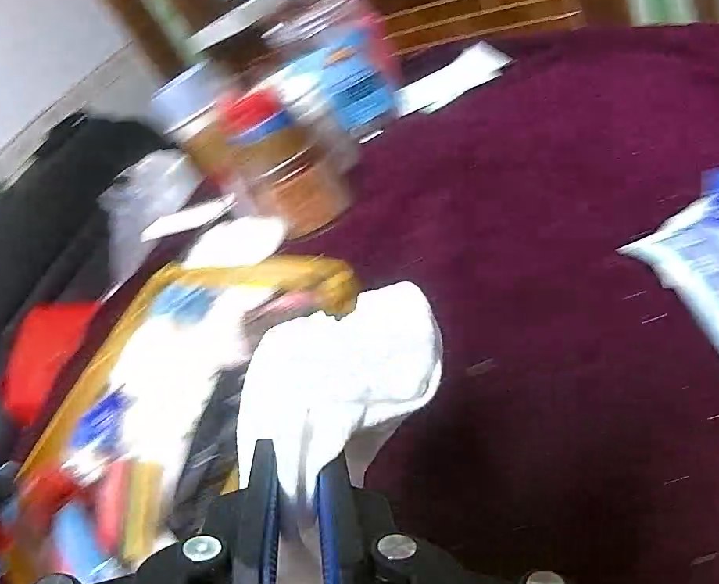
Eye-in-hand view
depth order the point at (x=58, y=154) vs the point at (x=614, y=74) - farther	the point at (x=58, y=154)
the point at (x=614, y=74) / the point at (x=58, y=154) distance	144.0 centimeters
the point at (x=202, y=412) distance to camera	29.8 centimeters
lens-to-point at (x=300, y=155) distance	40.2 centimeters
